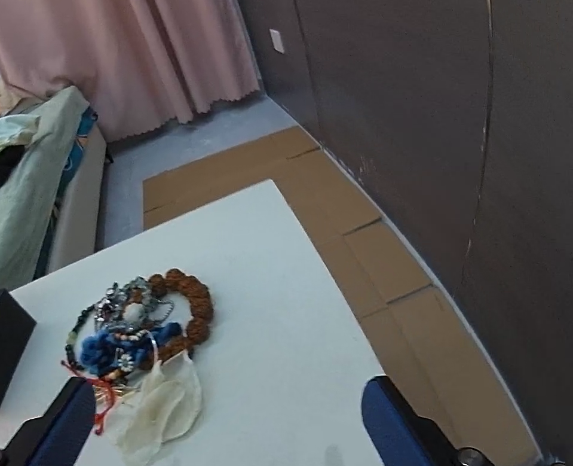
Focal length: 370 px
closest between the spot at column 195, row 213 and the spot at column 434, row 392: spot at column 195, row 213
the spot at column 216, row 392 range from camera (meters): 0.23
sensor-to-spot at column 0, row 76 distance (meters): 1.08
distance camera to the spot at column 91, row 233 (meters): 0.97
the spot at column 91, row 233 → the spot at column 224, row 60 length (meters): 0.99
